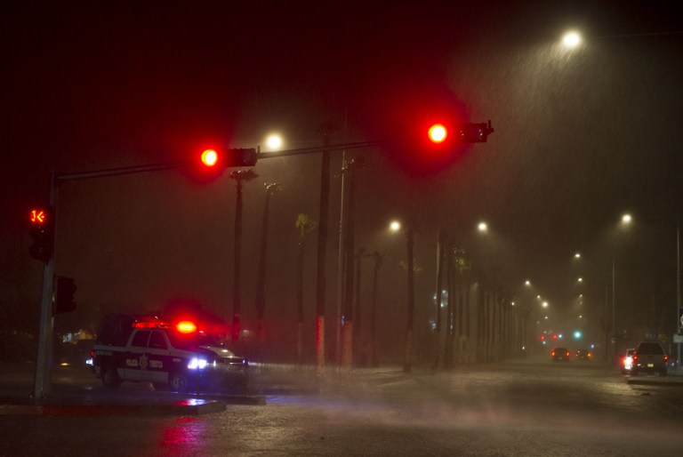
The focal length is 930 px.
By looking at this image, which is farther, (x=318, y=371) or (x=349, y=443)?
(x=318, y=371)

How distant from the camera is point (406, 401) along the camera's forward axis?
1075 inches

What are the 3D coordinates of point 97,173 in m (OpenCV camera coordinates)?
(-5.77, -1.29, 21.95)

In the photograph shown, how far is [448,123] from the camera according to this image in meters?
18.3

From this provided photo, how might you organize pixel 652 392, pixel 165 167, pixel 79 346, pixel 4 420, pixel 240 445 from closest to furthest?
pixel 240 445
pixel 4 420
pixel 165 167
pixel 652 392
pixel 79 346

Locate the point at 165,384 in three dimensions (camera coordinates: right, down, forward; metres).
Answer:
(-5.12, 4.55, 27.11)

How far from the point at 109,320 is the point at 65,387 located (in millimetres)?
3457

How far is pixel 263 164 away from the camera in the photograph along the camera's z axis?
36594 millimetres

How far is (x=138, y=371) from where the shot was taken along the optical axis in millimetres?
27281

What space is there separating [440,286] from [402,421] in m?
44.6

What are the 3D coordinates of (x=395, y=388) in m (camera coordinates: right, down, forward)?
(2.03, 6.06, 35.06)

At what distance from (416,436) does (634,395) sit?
19142 millimetres

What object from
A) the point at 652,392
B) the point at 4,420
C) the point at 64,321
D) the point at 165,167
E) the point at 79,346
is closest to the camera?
the point at 4,420

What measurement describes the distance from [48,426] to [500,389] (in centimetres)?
2147

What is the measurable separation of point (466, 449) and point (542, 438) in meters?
2.60

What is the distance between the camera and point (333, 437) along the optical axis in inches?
645

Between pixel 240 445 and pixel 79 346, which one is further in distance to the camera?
pixel 79 346

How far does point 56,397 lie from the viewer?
2103 centimetres

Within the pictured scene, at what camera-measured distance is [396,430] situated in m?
17.9

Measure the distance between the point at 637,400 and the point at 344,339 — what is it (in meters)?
17.0

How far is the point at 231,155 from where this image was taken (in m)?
20.2

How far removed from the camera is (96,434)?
53.0 ft

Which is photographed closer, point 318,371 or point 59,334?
point 318,371
